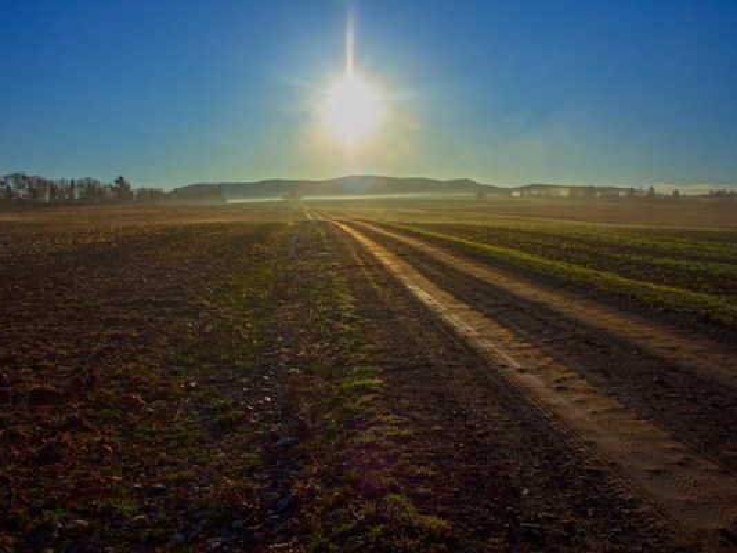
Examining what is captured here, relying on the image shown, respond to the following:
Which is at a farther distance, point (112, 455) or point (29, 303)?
point (29, 303)

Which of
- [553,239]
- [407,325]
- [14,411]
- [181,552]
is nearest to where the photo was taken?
[181,552]

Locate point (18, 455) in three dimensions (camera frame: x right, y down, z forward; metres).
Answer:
(-4.72, 2.41, 6.04)

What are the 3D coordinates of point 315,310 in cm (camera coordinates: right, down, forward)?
(-165, 106, 1422)

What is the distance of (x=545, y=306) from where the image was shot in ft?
45.1

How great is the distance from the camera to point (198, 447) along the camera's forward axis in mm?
6604

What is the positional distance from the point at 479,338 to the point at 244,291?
1008 centimetres

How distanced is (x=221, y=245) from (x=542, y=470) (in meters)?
29.6

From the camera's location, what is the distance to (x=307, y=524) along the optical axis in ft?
15.8

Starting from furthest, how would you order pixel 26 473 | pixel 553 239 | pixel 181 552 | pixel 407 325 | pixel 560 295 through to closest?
pixel 553 239
pixel 560 295
pixel 407 325
pixel 26 473
pixel 181 552

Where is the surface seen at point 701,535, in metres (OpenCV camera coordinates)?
(3.16, 2.46, 4.38)

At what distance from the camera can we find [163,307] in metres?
14.1

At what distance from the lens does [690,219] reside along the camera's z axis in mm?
68341

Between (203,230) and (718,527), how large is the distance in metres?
46.3

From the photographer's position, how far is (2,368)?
8.75 metres

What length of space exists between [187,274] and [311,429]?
1491 cm

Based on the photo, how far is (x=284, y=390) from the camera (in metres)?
8.48

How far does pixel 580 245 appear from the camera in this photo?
29.4 metres

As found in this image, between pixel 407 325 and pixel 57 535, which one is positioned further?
pixel 407 325

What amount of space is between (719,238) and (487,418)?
128 ft

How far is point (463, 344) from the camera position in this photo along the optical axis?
10.3 meters

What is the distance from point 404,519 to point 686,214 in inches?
3651

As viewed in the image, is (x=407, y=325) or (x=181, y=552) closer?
(x=181, y=552)
